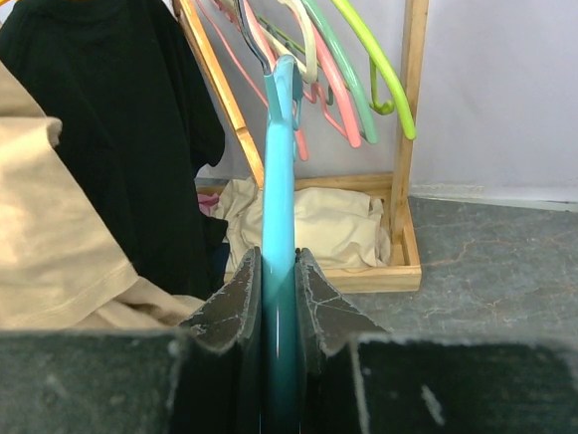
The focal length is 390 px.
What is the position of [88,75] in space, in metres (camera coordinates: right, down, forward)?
(-0.207, -0.146, 0.395)

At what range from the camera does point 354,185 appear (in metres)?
0.774

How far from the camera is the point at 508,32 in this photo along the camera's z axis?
545 millimetres

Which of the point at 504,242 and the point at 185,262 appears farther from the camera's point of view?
the point at 504,242

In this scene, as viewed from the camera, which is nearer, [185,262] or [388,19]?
[185,262]

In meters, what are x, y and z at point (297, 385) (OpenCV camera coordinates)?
(0.002, 0.045, 0.103)

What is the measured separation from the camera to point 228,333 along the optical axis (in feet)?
0.248

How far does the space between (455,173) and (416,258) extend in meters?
0.224

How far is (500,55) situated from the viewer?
570 mm

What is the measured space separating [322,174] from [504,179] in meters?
0.347

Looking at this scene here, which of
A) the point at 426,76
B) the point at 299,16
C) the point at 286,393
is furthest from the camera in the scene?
the point at 426,76

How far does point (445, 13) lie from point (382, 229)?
1.139ft

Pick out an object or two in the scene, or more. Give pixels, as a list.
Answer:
- hanger (280, 174)

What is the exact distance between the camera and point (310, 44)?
1.018 ft

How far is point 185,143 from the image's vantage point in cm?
53.4

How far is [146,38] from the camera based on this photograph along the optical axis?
0.486m

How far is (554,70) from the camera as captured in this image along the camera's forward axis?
0.569 metres

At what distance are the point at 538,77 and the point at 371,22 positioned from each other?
26.6 centimetres
